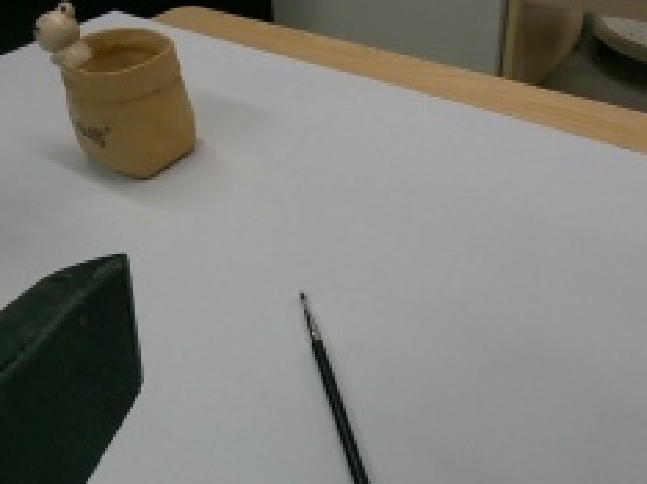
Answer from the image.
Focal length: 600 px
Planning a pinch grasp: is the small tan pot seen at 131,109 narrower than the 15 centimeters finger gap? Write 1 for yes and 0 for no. 1
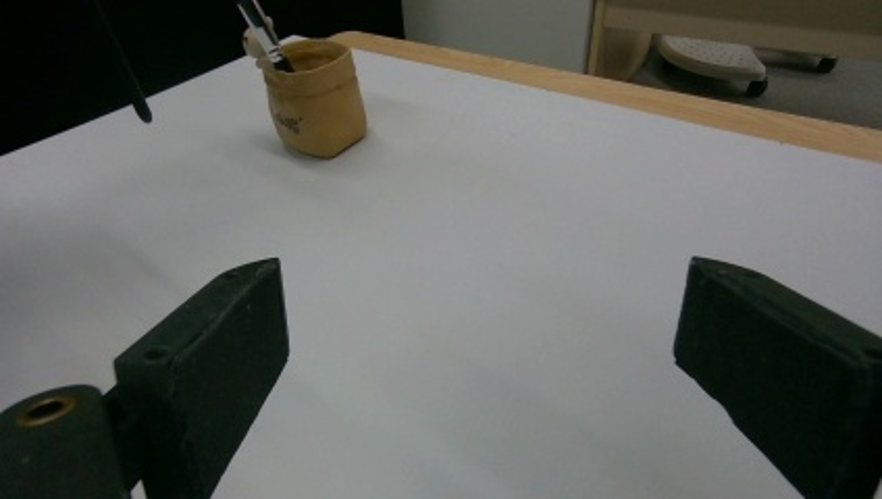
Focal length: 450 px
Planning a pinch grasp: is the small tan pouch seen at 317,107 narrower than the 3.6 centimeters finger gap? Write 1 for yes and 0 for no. 0
